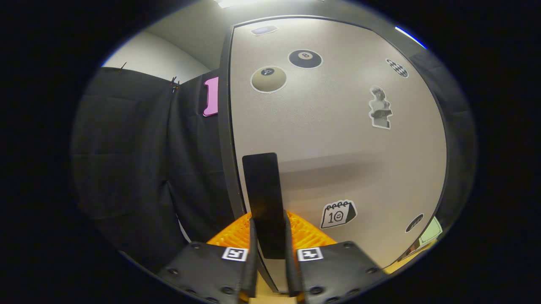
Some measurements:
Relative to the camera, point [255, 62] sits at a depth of 6 inches.
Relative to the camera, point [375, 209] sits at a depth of 5 inches.
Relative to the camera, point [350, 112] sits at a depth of 5 inches.
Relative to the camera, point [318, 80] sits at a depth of 5 inches.
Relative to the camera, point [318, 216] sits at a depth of 5 inches.
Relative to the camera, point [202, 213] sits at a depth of 24 inches.
